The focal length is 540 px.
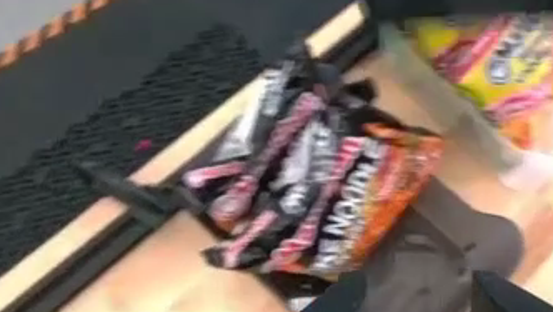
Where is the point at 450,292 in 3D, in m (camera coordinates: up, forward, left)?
(-0.103, 0.387, -0.131)

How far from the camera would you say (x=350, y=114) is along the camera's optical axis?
0.33 m

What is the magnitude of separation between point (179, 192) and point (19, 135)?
1.05 m

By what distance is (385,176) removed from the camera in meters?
0.33

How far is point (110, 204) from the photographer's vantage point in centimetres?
41.2

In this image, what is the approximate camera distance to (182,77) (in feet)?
2.57

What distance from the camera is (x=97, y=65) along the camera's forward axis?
4.616 ft

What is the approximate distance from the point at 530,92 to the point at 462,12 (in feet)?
0.66

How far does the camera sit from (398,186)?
33.7 cm

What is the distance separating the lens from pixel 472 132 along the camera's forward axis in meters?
0.41

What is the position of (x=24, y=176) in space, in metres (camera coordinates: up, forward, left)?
(-0.028, 0.733, 0.309)

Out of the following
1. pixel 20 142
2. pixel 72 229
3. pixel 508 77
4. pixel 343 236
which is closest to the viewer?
pixel 343 236

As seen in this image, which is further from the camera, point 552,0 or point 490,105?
point 490,105

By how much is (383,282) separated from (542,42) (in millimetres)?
211

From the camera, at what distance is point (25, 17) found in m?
1.49

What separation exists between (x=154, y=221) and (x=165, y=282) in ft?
0.15

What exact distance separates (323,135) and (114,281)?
19.3cm

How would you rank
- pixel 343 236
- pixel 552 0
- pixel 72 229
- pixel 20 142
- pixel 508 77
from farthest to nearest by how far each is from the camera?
1. pixel 20 142
2. pixel 72 229
3. pixel 508 77
4. pixel 343 236
5. pixel 552 0

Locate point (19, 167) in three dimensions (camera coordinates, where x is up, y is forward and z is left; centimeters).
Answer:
(-1.7, 73.8, 31.7)

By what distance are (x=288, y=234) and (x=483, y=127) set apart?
7.02 inches

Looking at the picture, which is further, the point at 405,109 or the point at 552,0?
the point at 405,109

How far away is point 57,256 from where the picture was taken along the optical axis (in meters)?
0.40

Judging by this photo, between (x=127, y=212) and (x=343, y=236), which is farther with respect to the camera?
(x=127, y=212)
